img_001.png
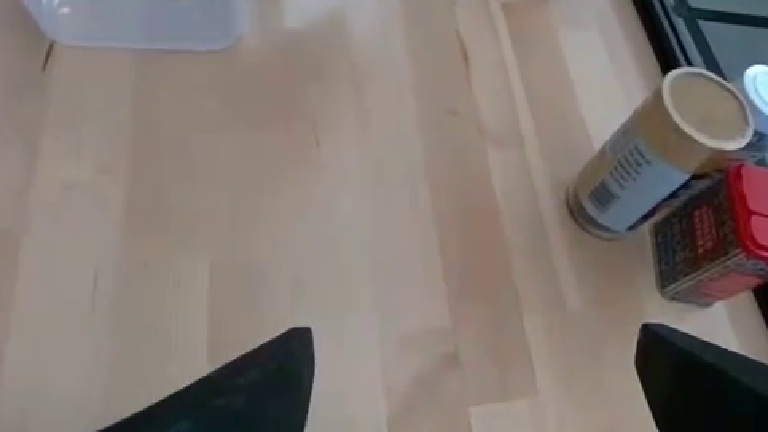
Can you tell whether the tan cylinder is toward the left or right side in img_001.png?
Right.
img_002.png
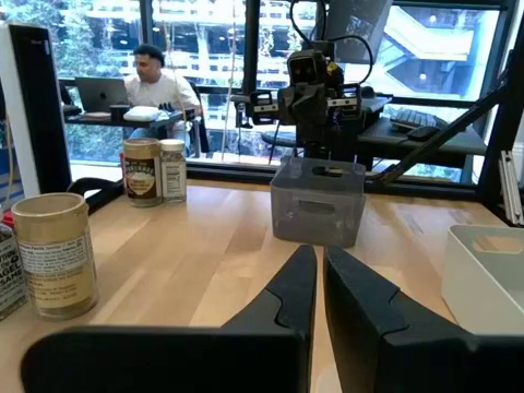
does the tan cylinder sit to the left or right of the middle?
Left.
